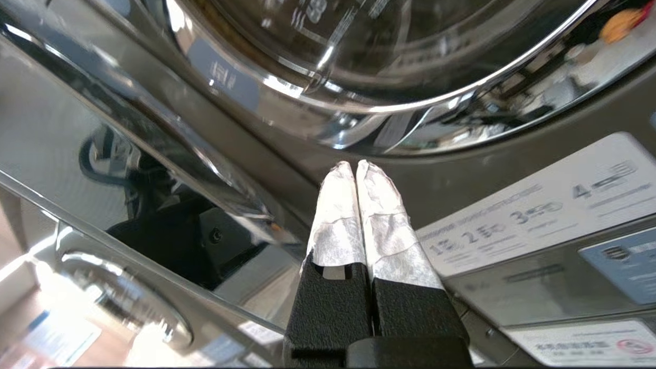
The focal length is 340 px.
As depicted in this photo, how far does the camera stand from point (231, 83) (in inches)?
16.59

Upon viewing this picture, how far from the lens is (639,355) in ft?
1.396

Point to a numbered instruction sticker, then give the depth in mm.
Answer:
(536, 216), 365 mm

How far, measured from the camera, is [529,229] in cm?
37.7

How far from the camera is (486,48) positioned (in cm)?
30.8

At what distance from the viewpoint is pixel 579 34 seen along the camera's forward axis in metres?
0.268

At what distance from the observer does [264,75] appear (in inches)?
15.81

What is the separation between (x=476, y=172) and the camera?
0.366 meters

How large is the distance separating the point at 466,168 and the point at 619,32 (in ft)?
0.535

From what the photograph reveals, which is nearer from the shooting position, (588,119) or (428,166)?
(588,119)

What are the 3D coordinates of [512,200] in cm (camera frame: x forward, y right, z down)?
(36.6, 19.5, 1.7)

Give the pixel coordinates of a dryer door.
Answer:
[388, 100]

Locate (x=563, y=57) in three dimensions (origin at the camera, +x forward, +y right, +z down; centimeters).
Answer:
(28.0, 19.2, -10.3)

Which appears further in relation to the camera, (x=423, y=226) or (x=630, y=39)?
(x=423, y=226)

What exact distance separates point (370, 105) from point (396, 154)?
2.53 inches

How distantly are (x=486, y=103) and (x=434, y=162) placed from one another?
0.083 m

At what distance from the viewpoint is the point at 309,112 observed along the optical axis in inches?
15.98

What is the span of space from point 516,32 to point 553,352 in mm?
452

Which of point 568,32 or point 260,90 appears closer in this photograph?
point 568,32
